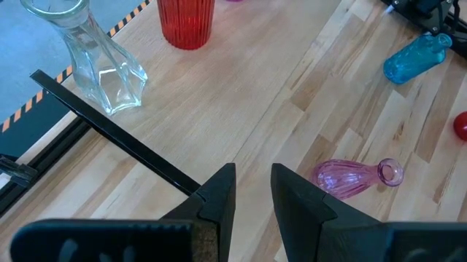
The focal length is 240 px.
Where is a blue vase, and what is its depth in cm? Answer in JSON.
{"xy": [422, 54], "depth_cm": 43.6}
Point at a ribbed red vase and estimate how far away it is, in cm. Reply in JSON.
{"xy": [185, 14], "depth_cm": 23.8}
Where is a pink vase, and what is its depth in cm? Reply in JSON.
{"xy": [343, 177], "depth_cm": 35.8}
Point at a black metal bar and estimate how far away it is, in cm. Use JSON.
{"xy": [107, 128], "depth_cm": 21.5}
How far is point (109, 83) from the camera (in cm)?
22.1
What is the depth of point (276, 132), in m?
0.433
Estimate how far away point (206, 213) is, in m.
0.061
